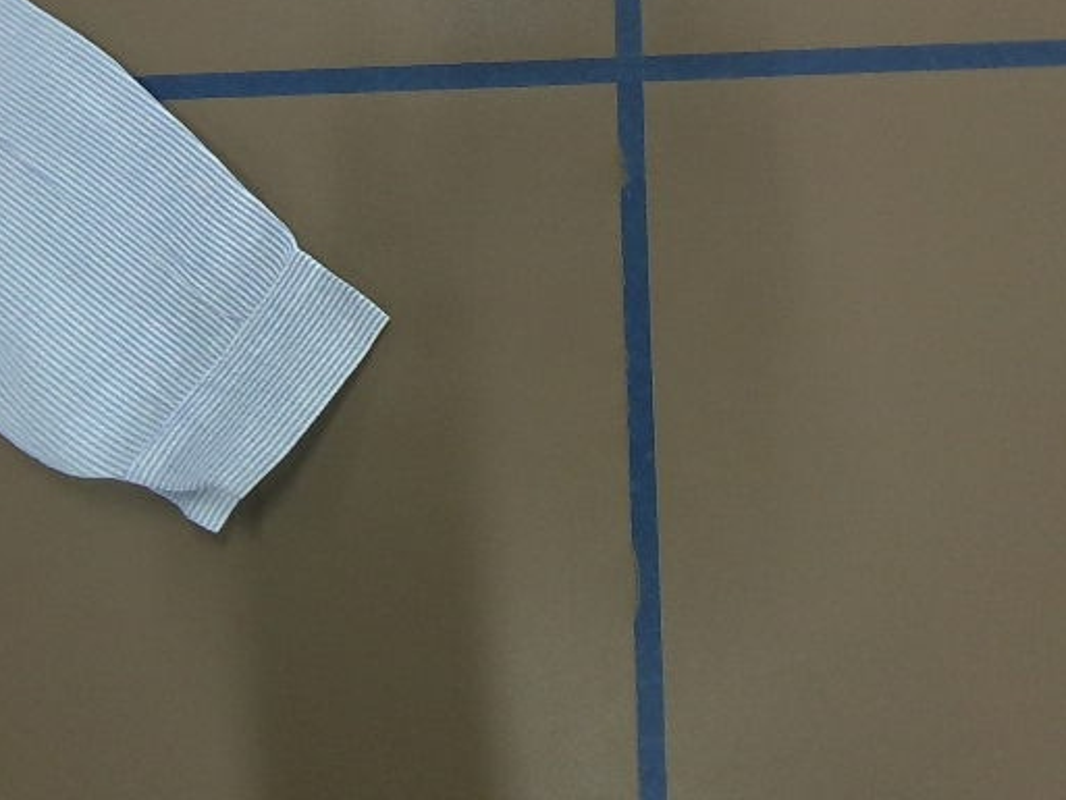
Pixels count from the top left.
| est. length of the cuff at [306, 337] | 103 millimetres |
